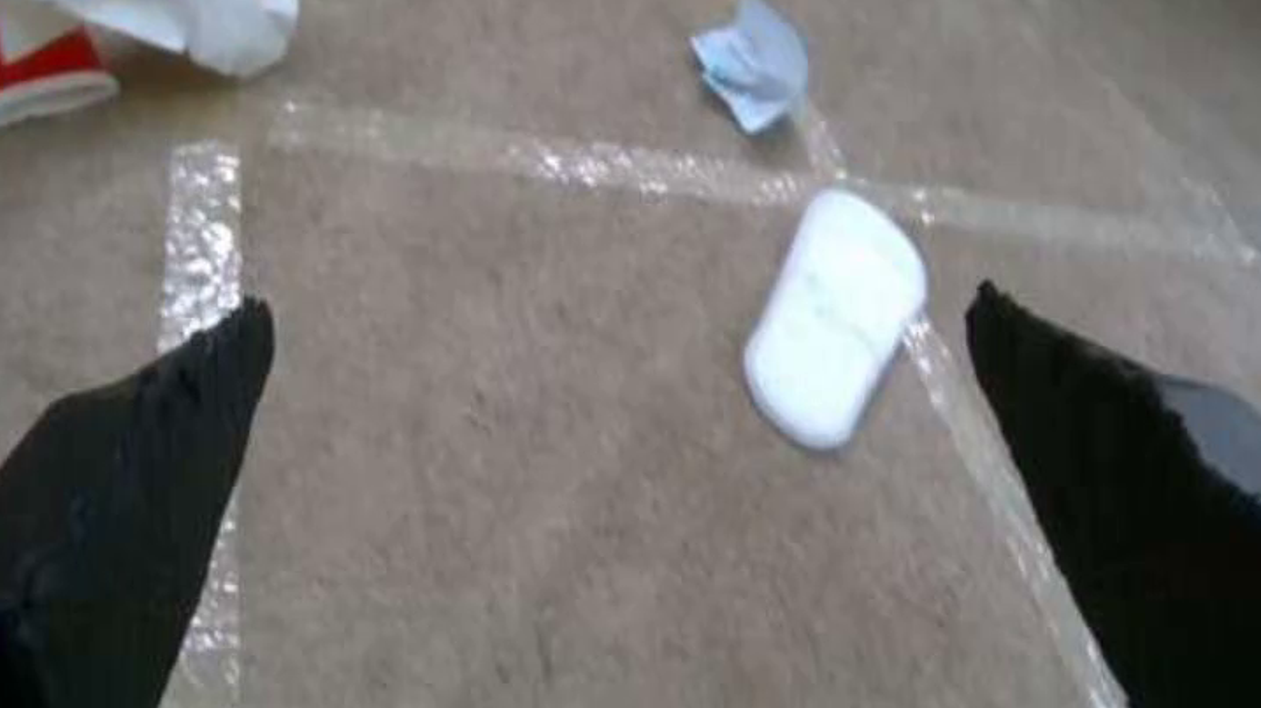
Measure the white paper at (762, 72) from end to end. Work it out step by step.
True size ≈ 9.4 cm
Edge pixels: (728, 27), (791, 109)
Apparent size = √((791 - 728)² + (109 - 27)²) = 103 px
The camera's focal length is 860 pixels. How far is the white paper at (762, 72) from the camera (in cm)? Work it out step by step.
Distance from the camera = focal length · true size / apparent size = 860 · 9.4 / 103 = 78.5 cm
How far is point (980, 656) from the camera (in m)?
0.524
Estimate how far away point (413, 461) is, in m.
0.478
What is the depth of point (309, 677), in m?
0.394
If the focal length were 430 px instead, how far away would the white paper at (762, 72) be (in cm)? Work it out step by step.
Distance from the camera = focal length · true size / apparent size = 430 · 9.4 / 103 = 39.2 cm
